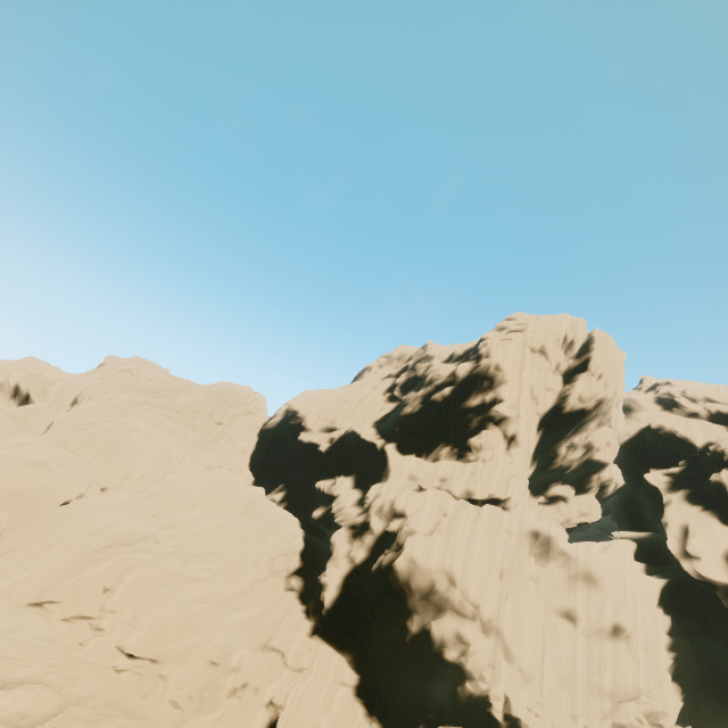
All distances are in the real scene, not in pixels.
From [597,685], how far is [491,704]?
22.6ft

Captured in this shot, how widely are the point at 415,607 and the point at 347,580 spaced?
559cm

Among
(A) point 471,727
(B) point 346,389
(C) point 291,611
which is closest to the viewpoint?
(A) point 471,727

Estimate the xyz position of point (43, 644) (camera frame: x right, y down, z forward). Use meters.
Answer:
(-5.87, 5.14, 6.67)

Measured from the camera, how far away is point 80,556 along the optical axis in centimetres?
2083

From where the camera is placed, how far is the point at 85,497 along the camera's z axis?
28578 millimetres

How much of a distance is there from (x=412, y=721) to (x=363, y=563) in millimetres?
9066

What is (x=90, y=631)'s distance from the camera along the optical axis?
20.1 m

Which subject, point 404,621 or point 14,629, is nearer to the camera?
point 14,629

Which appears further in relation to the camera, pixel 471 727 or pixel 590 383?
pixel 590 383

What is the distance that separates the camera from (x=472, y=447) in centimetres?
3131

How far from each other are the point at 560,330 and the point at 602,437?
40.2 feet

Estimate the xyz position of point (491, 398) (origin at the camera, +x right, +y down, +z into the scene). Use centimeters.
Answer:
(1135, 308, 3228)

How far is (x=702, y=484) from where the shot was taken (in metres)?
33.9

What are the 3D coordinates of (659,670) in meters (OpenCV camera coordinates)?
(17.52, 18.20, 21.61)

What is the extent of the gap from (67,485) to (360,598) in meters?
22.1

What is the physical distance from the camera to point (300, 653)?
958 inches

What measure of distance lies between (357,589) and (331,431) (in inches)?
785

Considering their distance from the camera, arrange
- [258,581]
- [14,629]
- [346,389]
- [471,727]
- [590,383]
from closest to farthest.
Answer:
[14,629], [471,727], [258,581], [590,383], [346,389]

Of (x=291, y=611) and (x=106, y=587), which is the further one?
(x=291, y=611)

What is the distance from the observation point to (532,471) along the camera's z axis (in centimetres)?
3616

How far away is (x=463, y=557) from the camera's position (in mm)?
23562

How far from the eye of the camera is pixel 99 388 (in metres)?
39.5
